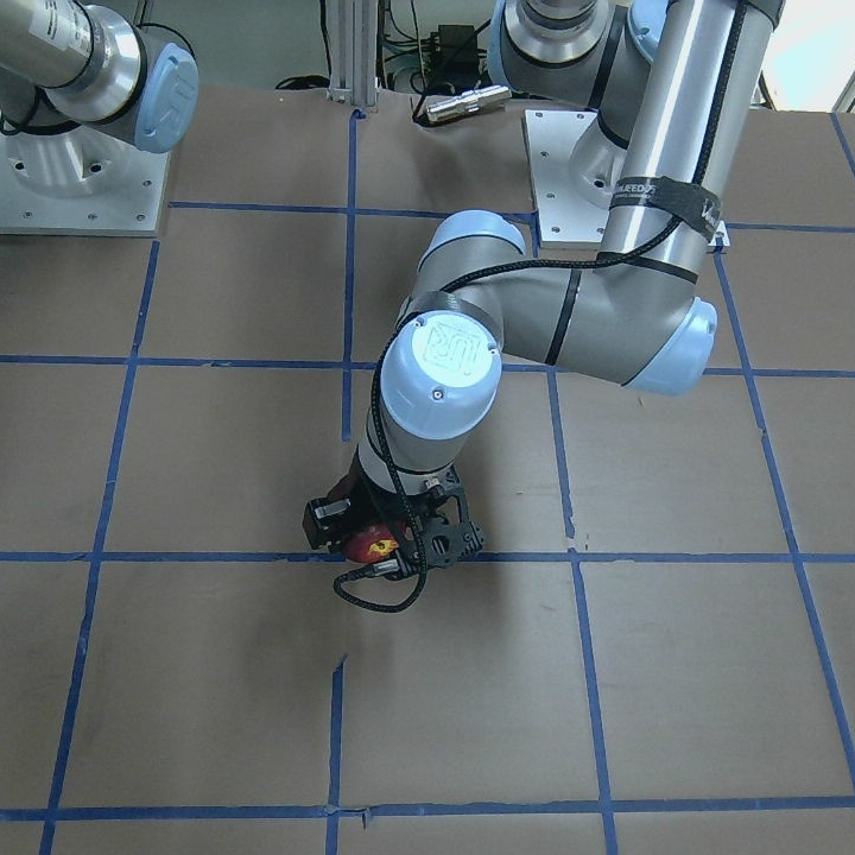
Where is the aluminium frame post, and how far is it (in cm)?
(353, 23), 108.7 cm
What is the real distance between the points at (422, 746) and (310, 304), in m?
0.526
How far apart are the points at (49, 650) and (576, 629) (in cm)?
51.4
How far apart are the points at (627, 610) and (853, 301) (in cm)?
53.6
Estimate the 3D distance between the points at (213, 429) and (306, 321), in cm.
17.9
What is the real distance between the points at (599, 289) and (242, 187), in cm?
65.9
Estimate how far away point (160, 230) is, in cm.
105.4
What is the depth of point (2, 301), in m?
0.993
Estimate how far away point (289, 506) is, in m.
0.878
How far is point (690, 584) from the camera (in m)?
0.858
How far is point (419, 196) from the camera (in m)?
1.107
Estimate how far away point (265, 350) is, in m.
0.975
